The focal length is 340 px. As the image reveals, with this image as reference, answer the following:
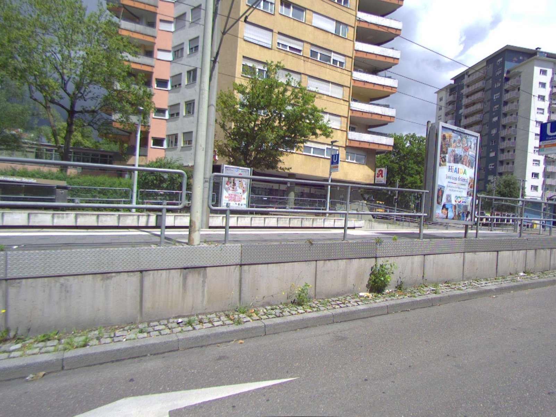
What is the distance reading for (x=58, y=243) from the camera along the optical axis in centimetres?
402

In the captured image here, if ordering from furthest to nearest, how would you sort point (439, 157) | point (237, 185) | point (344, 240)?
1. point (237, 185)
2. point (439, 157)
3. point (344, 240)

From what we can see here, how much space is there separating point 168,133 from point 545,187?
81578 millimetres

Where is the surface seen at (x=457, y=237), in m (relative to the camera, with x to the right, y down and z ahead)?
(3.66, 0.57, 6.70)

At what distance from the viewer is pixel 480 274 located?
7.07 metres

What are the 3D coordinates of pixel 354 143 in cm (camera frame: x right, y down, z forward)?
(736, -597, 3238)

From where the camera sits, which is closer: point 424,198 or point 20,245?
point 20,245

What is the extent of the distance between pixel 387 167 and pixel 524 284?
34142 mm

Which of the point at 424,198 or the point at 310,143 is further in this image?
the point at 310,143

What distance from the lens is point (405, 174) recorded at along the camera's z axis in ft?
129

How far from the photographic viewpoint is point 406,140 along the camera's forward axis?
42.9 metres

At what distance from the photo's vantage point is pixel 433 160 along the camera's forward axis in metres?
6.40

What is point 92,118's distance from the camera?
27.7 m

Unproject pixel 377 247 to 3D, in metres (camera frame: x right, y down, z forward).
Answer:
(1.68, 0.63, 5.67)

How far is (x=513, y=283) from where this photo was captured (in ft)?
22.0

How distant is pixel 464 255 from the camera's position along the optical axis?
681cm

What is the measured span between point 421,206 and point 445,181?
703 millimetres

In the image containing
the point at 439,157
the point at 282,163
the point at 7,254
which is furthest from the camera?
the point at 282,163

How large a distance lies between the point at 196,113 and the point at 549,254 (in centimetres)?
933

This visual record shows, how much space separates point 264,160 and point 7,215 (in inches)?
643

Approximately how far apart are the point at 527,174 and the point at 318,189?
62861mm

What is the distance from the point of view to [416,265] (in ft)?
20.2

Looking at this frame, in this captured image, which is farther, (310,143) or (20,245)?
(310,143)
